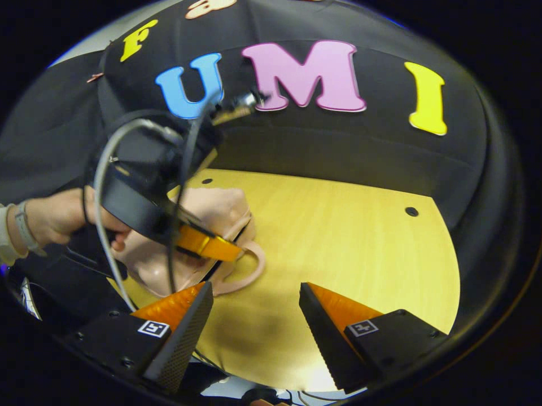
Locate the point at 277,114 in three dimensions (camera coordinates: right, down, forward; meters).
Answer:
(0.030, -0.345, 0.553)

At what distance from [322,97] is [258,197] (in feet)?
1.463

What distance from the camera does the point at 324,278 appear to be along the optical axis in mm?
341

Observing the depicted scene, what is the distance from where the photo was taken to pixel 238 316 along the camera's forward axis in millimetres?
276

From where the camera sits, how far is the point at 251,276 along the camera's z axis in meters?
0.347

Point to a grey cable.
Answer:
(98, 186)

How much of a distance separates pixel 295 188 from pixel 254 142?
25.7 cm

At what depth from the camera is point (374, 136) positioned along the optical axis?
494 mm

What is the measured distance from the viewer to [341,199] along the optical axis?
1.913ft

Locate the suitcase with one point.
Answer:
(214, 211)

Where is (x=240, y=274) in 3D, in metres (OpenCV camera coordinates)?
(-0.065, 0.178, 0.364)

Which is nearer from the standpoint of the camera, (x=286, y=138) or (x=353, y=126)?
(x=353, y=126)

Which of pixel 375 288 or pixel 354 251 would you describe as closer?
pixel 375 288

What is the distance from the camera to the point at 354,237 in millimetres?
435

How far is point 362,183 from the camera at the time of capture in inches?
25.63

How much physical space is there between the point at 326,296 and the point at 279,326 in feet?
0.740

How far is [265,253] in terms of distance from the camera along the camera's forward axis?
41.4cm

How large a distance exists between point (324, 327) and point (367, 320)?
0.026 m

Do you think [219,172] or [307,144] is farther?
[219,172]
